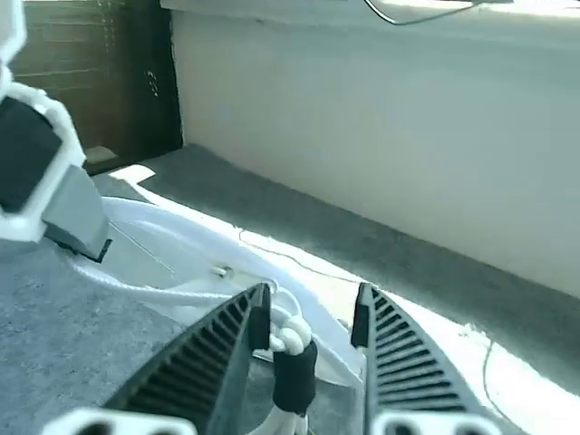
<question>Next: the spot at (378,357) or the spot at (441,179), which is closer to the camera? Answer in a sentence.</question>
<answer>It's the spot at (378,357).</answer>
<question>How far away does the pale wall at (408,135) sit from the point where this was shot (cm)? Answer in a sentence.</question>
<answer>The camera is 46.7 centimeters from the pale wall at (408,135).</answer>
<question>Tell me the distance from the viewpoint to the spot at (203,165). (Unit: cm) Tell me briefly.</question>
<answer>69.0 centimeters from the camera.</answer>
<question>which is deeper the spot at (385,53) or the spot at (403,340)
Answer in a sentence.</question>
<answer>The spot at (385,53) is the more distant one.</answer>
<question>Which one is more distant from the lens: the spot at (376,72) or the spot at (331,195)? Answer in a sentence.</question>
<answer>That's the spot at (331,195).</answer>
